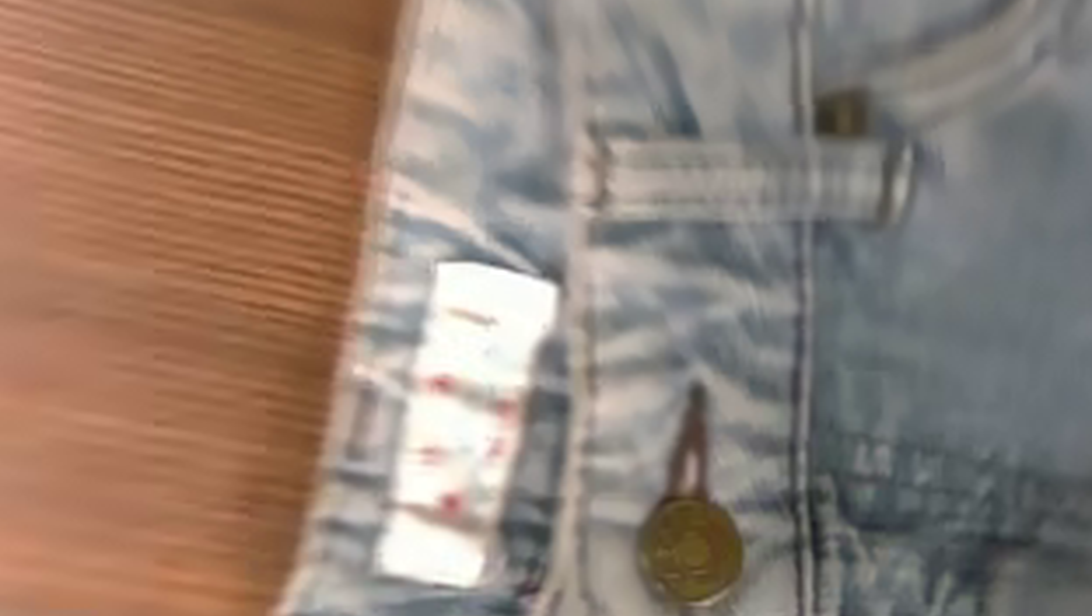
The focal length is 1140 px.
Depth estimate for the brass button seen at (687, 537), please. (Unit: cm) About 19.7cm
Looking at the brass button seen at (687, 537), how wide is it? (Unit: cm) About 1.8cm
